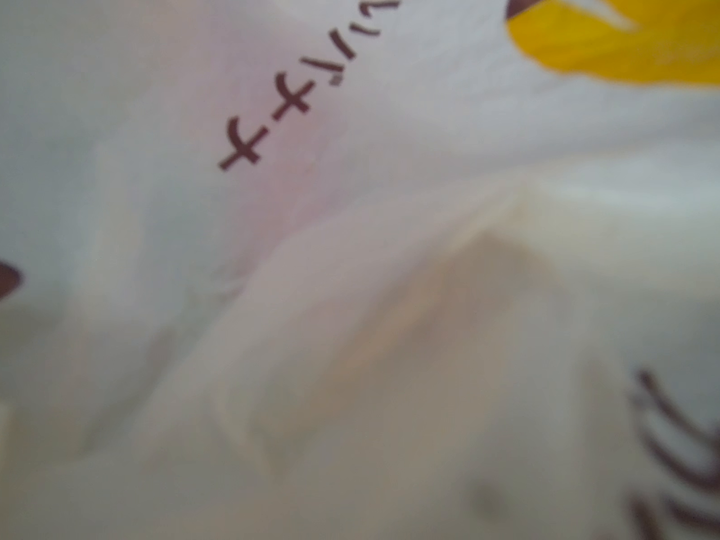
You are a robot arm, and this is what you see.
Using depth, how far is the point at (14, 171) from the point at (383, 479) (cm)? 18.3 cm
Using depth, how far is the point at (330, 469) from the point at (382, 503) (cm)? 4.1 cm
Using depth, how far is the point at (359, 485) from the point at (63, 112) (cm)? 19.2 cm
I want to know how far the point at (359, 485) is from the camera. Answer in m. 0.070 m
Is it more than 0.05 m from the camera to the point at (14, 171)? yep
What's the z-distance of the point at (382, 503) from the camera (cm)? 6.5 cm
